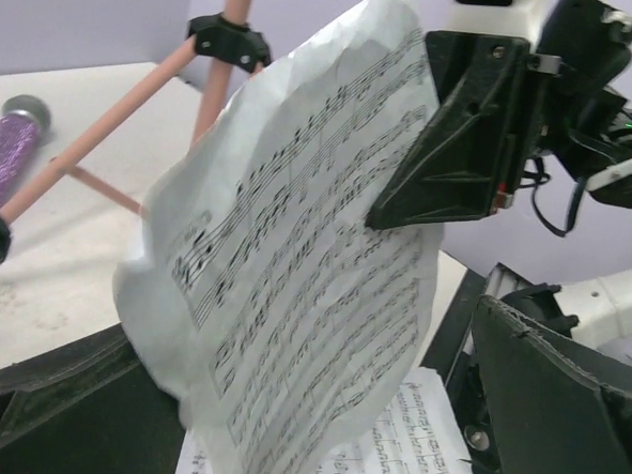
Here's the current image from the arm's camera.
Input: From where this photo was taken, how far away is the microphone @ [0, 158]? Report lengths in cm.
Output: around 50.6 centimeters
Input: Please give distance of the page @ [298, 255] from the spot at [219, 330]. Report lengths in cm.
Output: around 5.7 centimeters
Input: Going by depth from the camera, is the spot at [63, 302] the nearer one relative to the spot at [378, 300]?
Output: no
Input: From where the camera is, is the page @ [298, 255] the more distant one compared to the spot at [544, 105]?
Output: no
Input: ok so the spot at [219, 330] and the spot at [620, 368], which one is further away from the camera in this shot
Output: the spot at [219, 330]
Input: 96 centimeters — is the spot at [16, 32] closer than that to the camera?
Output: yes
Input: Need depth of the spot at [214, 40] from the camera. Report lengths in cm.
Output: around 37.1 centimeters
